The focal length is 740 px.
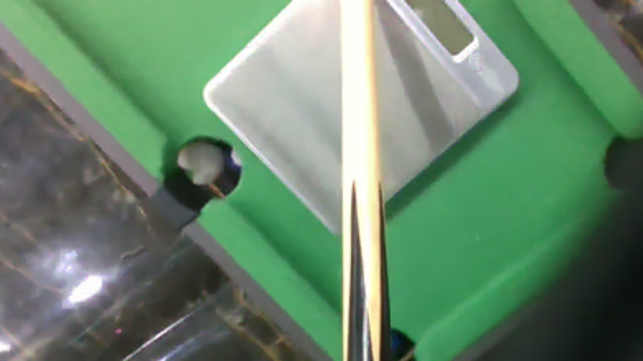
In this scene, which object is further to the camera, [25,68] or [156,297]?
[156,297]

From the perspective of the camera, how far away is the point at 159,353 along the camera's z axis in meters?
0.486

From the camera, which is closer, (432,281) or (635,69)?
(635,69)

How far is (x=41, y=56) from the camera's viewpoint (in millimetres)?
378

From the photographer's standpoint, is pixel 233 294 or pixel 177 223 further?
pixel 233 294

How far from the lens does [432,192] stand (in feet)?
1.282

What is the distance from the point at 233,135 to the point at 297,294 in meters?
0.091

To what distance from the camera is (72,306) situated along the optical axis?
0.483m

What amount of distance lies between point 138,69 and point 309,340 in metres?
0.168

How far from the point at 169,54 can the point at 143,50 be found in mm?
13

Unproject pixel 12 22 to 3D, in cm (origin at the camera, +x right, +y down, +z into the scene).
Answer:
(-14.8, -7.5, 37.5)

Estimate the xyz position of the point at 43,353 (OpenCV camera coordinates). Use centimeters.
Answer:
(-17.9, 11.2, 49.2)

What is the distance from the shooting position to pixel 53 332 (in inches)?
19.22

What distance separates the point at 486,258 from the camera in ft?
1.300

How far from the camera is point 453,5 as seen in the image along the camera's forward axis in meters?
0.361

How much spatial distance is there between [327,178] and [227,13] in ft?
0.313

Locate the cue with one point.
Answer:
[360, 123]

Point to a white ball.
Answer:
[202,163]

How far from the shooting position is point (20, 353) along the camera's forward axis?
1.620 feet
